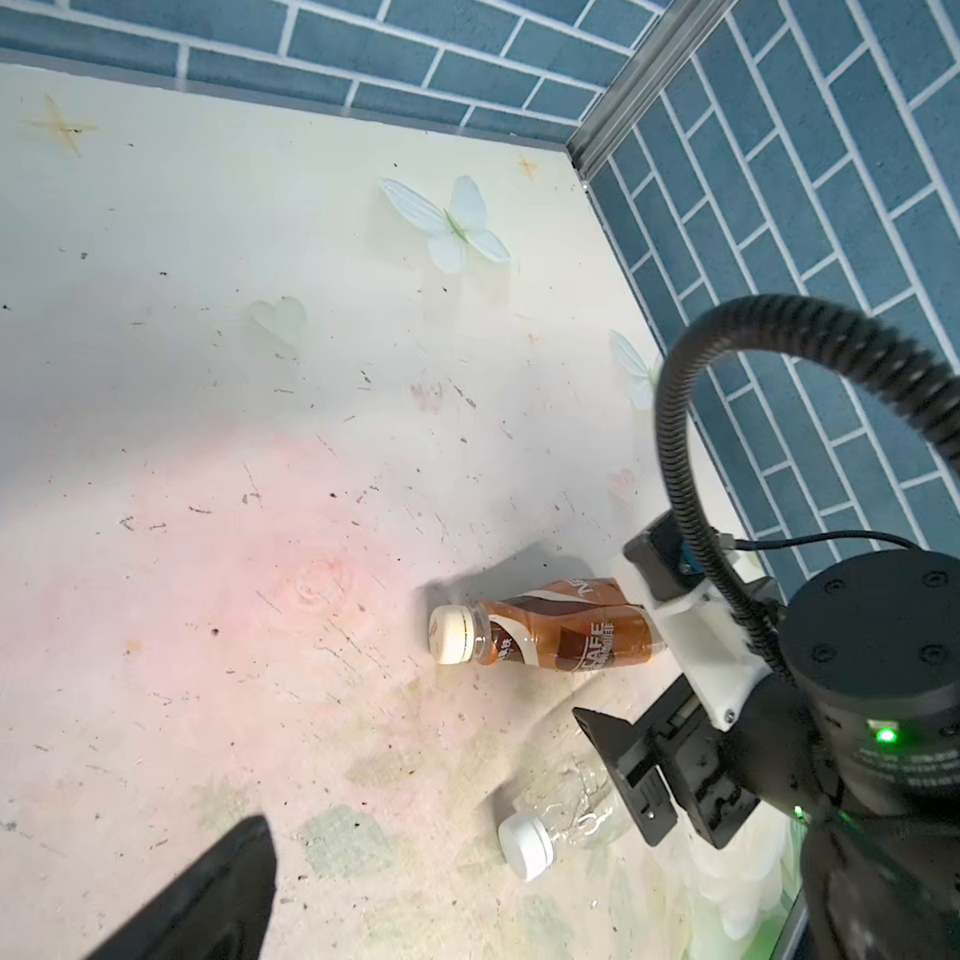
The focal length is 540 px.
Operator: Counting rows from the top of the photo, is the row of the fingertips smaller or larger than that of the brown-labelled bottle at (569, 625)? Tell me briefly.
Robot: The row number is larger for the fingertips.
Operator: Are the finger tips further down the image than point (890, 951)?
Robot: No.
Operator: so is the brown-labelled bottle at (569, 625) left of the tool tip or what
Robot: no
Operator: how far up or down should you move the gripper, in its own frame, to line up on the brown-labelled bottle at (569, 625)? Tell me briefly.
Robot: Go 117 millimetres down.
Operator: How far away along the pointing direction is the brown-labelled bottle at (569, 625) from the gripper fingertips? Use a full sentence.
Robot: Measured along the approach axis, the fingertips are short of the brown-labelled bottle at (569, 625) by 214 millimetres.
